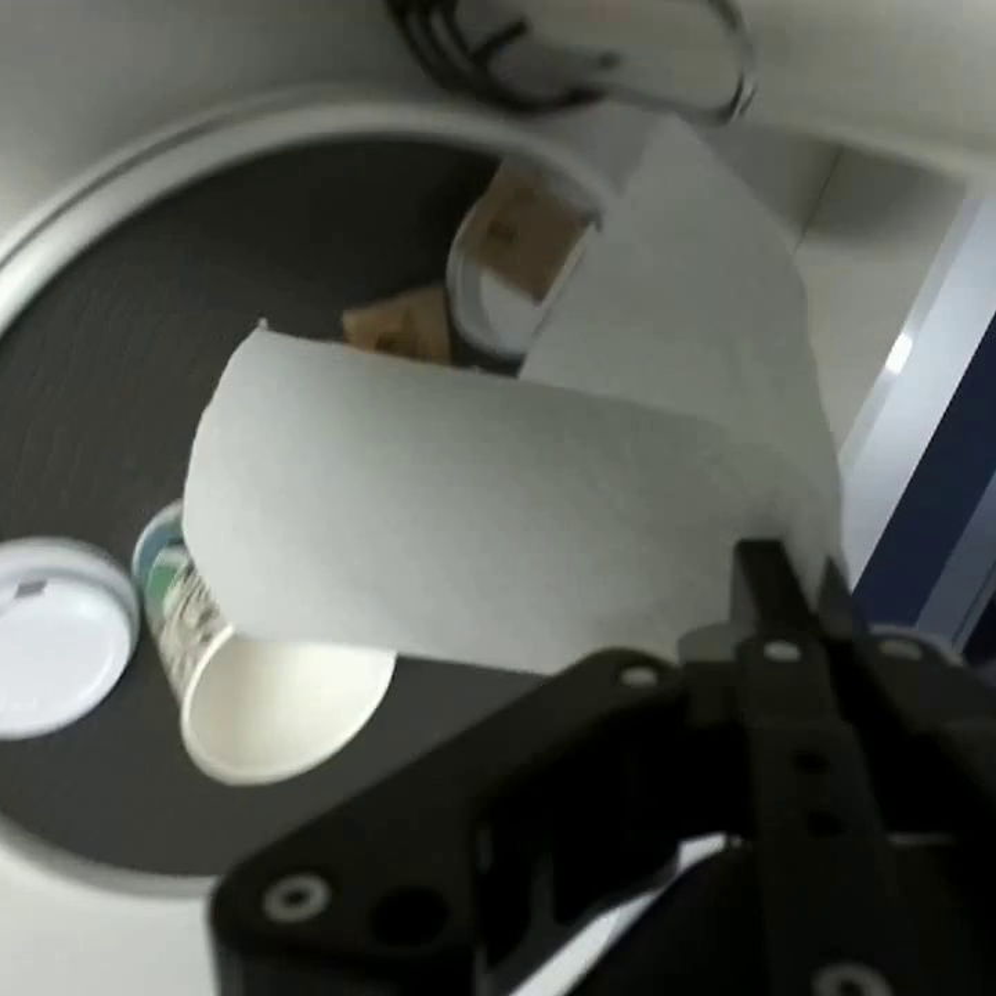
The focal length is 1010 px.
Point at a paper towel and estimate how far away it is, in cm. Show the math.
Pixel: (448, 513)
Endpoints: (228, 613), (804, 324)
Apparent span = sqrt((804 - 228)^2 + (613 - 324)^2) = 644 px
Actual span: about 11.6 cm
Distance from the camera = focal length * actual span / apparent span = 1010 * 11.6 / 644 = 18.2 cm
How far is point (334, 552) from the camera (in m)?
0.181
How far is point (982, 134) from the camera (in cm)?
32.5
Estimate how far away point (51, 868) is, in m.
0.508
